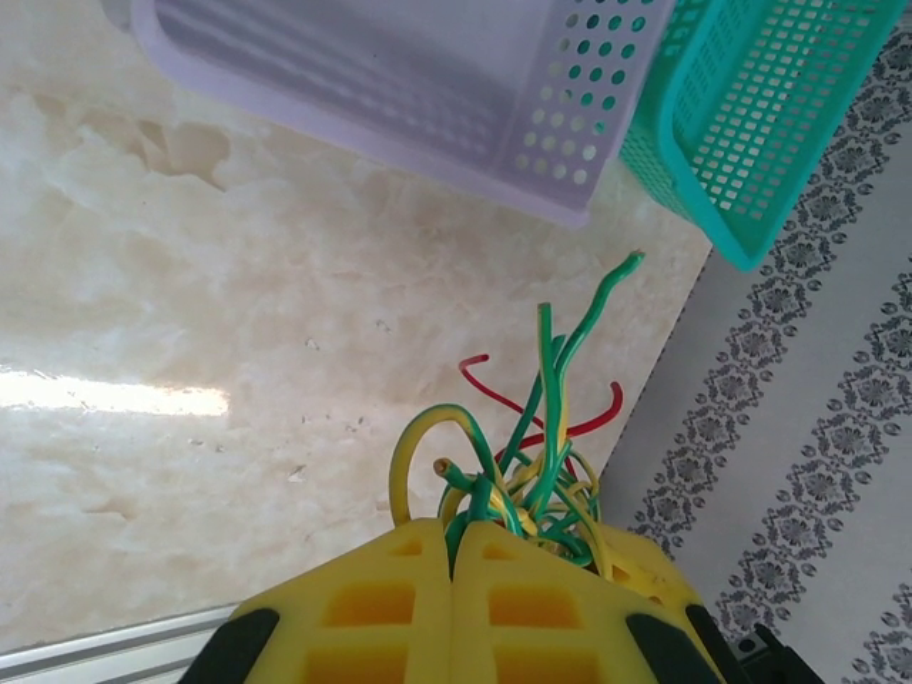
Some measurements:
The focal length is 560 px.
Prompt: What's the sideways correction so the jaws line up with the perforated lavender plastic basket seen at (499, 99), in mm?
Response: 30 to the right

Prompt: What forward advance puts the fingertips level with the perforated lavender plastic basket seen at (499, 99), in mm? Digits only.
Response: 320

